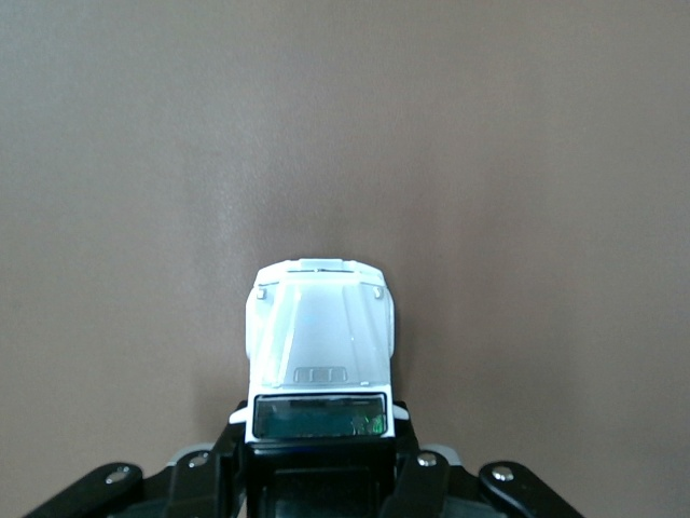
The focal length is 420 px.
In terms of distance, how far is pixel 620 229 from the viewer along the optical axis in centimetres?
17.0

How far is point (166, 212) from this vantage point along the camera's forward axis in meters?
0.16

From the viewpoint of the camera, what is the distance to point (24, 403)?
163 millimetres

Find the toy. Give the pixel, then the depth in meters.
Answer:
(320, 345), 0.132 meters

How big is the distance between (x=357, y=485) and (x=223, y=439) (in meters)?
0.04

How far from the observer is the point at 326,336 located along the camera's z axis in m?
0.13

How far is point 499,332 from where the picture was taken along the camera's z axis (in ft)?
0.55

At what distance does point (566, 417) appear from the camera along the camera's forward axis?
17.1cm

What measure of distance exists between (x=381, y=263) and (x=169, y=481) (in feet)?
0.33

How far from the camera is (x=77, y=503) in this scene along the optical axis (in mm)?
97

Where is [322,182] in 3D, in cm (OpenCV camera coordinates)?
(-1.0, -3.2, 16.5)

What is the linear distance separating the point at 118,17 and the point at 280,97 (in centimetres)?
7.0

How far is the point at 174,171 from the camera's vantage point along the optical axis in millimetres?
163

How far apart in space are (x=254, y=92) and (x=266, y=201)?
0.141 ft

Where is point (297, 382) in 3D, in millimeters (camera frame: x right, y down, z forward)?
(-16, 37, 129)
